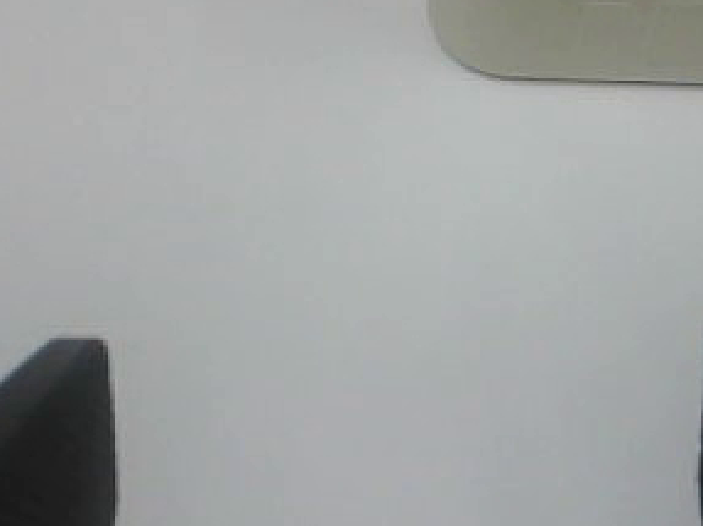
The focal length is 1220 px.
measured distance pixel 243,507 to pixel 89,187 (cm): 12.7
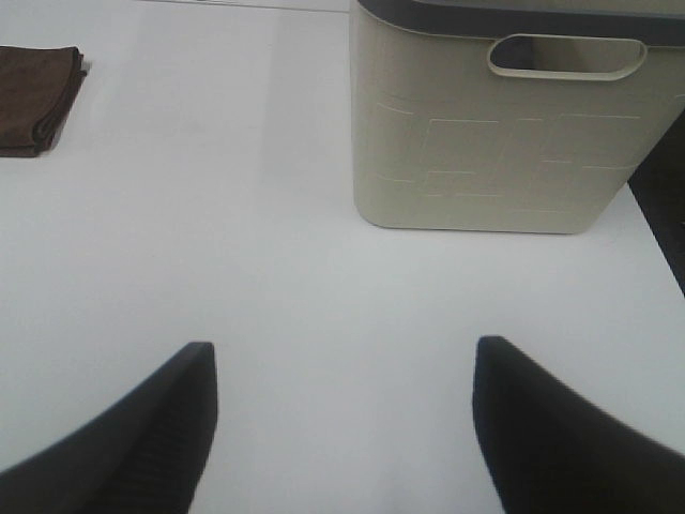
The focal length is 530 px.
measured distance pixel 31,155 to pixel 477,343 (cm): 42.4
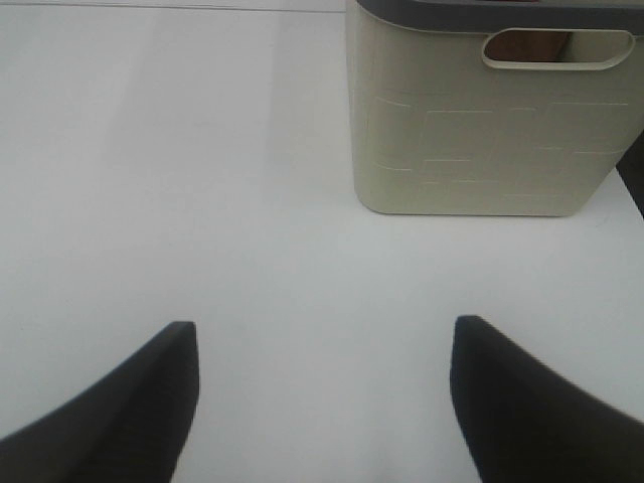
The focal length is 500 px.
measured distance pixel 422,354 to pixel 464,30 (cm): 22.9
